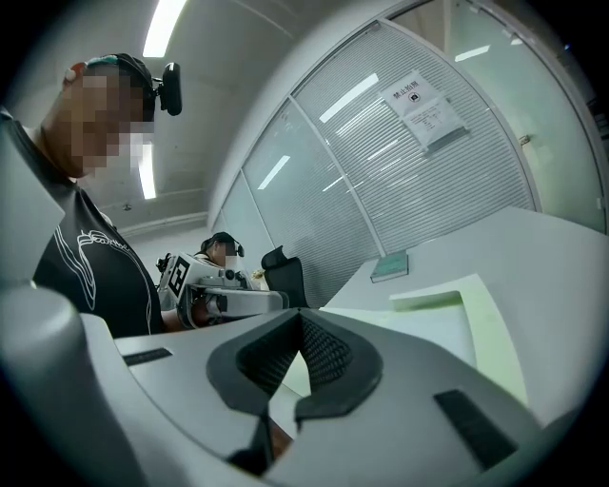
| paper position in the image | (423, 329) |
